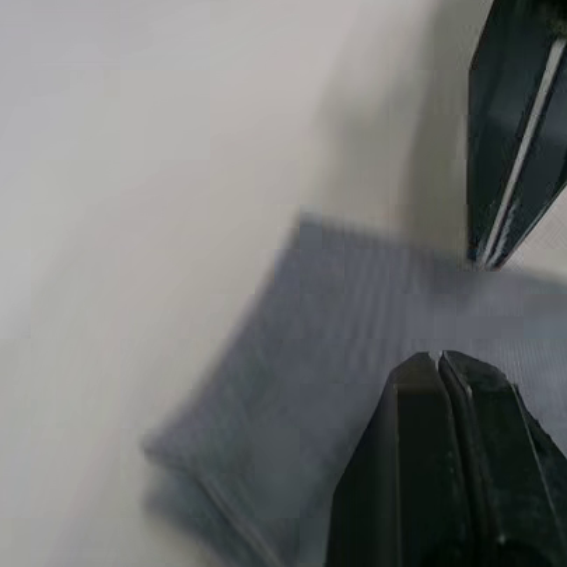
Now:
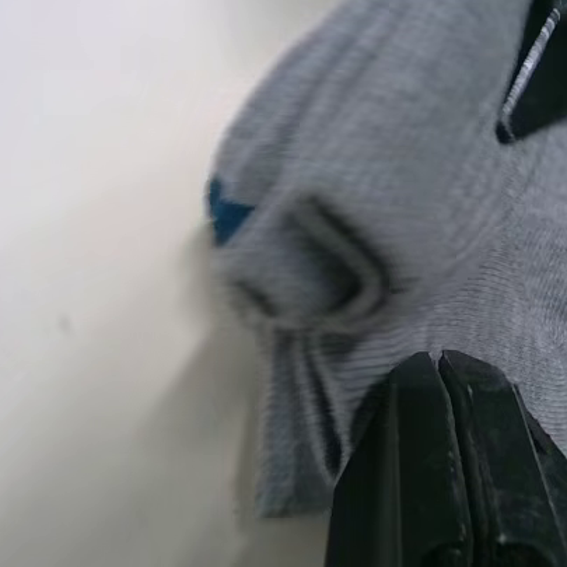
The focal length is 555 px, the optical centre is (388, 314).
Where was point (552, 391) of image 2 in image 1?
hidden
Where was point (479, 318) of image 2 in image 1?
hidden
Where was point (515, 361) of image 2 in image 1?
hidden
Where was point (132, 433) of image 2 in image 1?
out of view
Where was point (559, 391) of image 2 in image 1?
hidden
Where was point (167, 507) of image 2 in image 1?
out of view
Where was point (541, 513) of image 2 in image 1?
on the gripper
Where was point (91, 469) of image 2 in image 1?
out of view
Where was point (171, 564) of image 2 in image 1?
out of view
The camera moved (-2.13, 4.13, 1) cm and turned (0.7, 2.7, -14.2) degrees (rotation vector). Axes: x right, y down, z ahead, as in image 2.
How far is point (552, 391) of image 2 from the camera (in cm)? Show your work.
In image 1: hidden, so can't triangulate
Depth by eye ~ 11.1 cm
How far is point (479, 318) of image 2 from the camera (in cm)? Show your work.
In image 1: hidden, so can't triangulate
Depth by eye ~ 10.4 cm
